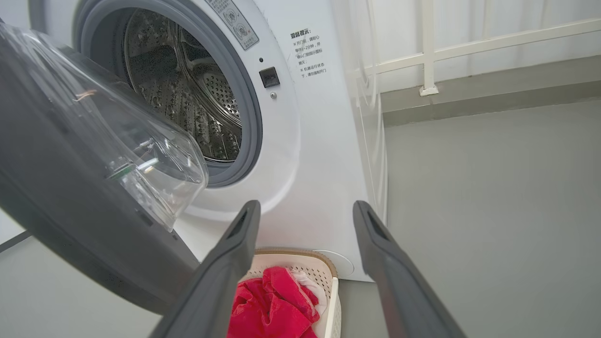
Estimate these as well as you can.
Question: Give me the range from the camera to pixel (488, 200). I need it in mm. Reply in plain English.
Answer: In this image, the depth of pixel (488, 200) is roughly 568 mm.

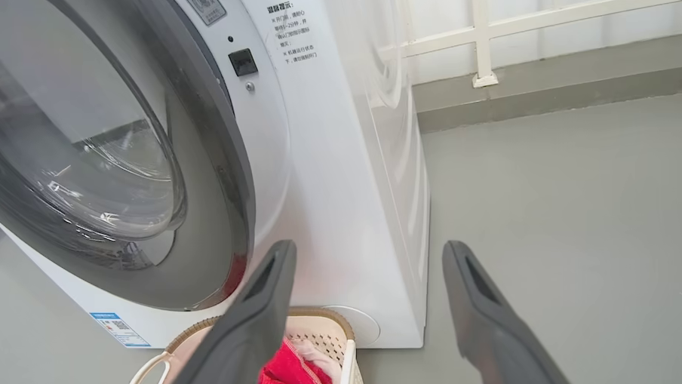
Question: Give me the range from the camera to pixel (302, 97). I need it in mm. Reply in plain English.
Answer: In this image, the depth of pixel (302, 97) is roughly 335 mm.

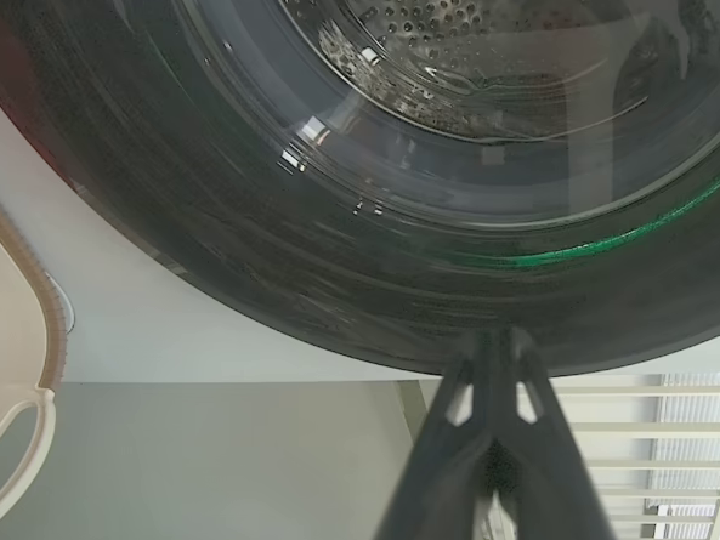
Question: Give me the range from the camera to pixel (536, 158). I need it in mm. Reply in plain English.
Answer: In this image, the depth of pixel (536, 158) is roughly 319 mm.

